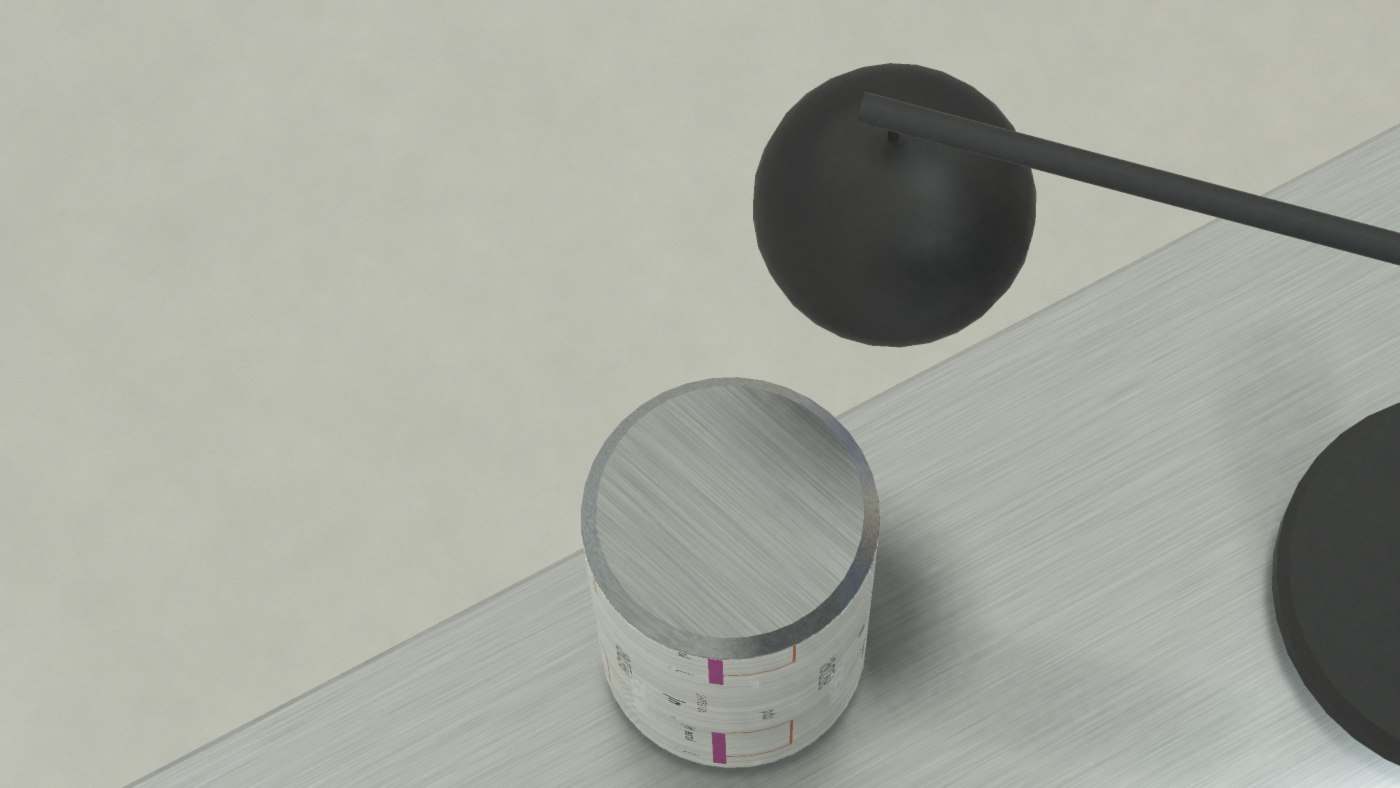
**Question:** distance camera the can @ (731, 569)
(in cm) Just the number.
**Answer:** 71.0

**Question:** Check whether the distance from the camera to the surface at (950, 301) is below 100 centimeters.
**Answer:** Yes.

**Question:** What is the true 3D distance from the can @ (731, 569) to the ball @ (889, 212) (cm)? Just the number.
**Answer:** 10.4

**Question:** which one is more distant the surface at (400, 627) or the ball @ (889, 212)
**Answer:** surface at (400, 627)

**Question:** camera distance: the surface at (1350, 667) less than the surface at (1173, 74)?
**Answer:** Yes.

**Question:** how far away is the surface at (250, 524) from the camera in this shot
(in cm) Just the number.
**Answer:** 160.3

**Question:** Between the surface at (723, 373) and the surface at (1046, 649), which is nearer the lens?
**Answer:** surface at (1046, 649)

